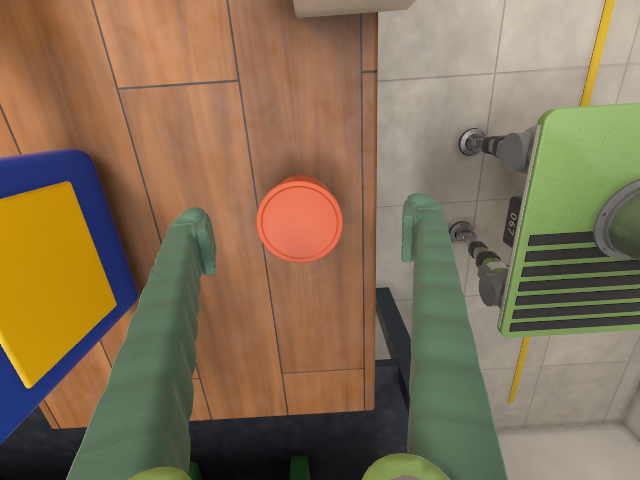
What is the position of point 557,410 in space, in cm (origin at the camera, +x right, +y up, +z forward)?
(131.5, -94.4, 168.1)

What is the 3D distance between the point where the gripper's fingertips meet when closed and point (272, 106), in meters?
0.20

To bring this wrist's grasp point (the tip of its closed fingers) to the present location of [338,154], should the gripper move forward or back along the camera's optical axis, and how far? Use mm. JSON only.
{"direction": "forward", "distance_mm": 146}

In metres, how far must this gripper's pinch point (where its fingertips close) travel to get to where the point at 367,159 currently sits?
0.19

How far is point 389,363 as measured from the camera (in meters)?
0.96

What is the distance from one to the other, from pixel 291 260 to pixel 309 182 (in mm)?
91

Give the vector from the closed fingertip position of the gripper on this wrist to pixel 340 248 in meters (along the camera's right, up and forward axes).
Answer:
(0.038, -0.023, 0.196)

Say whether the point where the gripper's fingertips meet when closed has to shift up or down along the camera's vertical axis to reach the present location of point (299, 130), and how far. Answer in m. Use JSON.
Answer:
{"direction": "up", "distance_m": 0.121}

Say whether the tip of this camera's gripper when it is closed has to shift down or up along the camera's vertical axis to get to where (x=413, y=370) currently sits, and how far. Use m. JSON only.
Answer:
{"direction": "down", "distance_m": 0.051}

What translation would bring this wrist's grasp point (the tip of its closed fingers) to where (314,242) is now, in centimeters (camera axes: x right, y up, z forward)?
(0.3, -1.4, 10.6)

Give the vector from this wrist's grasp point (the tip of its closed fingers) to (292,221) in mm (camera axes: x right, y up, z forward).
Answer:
(-20, 9, 96)

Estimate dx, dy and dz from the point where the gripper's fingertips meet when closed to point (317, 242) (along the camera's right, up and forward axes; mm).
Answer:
(7, -14, 106)

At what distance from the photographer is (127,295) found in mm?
411

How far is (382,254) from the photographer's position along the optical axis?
1.30m

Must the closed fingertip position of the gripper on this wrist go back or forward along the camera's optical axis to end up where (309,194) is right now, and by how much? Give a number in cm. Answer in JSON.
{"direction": "forward", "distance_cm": 8.5}

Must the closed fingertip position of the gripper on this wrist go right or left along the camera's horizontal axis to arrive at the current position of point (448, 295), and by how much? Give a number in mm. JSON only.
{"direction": "right", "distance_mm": 56}

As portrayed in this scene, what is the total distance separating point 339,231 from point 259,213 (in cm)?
8.8

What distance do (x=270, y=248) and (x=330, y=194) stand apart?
0.09 metres

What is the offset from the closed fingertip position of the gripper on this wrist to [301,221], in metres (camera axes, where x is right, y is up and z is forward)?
(-0.011, 0.009, 0.096)

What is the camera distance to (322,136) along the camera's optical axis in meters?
0.37
